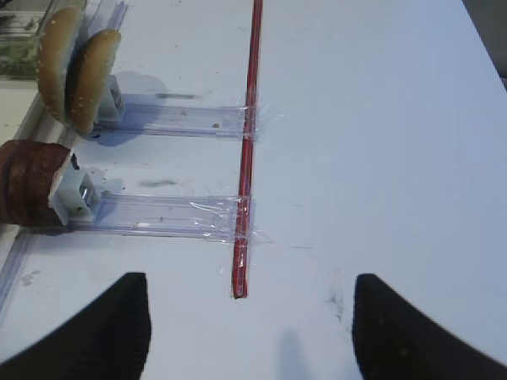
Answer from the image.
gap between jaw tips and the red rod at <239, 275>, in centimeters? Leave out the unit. 19.1
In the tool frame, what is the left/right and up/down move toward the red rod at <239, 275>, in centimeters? left by 0.8, down by 9.8
